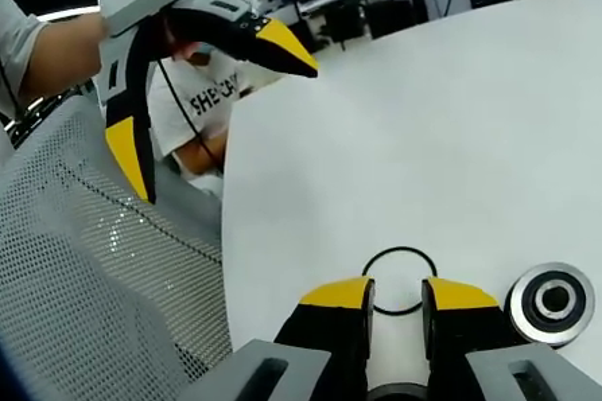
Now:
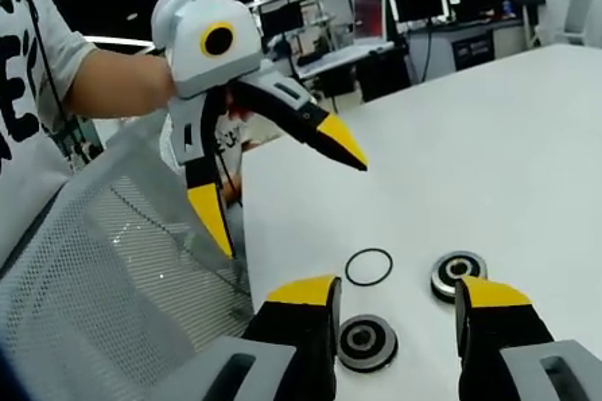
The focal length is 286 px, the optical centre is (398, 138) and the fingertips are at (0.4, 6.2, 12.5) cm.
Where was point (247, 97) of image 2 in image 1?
[184, 24]
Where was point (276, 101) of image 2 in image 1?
[213, 18]
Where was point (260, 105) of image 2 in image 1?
[200, 30]
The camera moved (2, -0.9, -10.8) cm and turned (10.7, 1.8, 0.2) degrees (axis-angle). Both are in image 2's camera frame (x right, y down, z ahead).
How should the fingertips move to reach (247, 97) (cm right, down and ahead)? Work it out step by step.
In image 1: (184, 24)
Lens distortion: too large to triangulate
Depth by eye ≈ 21.3 cm
Right of the camera ≈ -12.6 cm
Down from the camera ≈ -3.4 cm
From the fingertips = (right, down, depth) - fingertips = (-12.6, -3.4, 21.3) - (0.4, 6.2, 12.5) = (-13.0, -9.6, 8.8) cm
Between the fingers? no
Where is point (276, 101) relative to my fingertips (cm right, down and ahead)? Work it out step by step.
In image 1: (213, 18)
Lens distortion: too large to triangulate
Depth by eye ≈ 21.0 cm
Right of the camera ≈ -9.6 cm
Down from the camera ≈ -2.9 cm
From the fingertips = (right, down, depth) - fingertips = (-9.6, -2.9, 21.0) - (0.4, 6.2, 12.5) = (-10.0, -9.1, 8.5) cm
Between the fingers? no
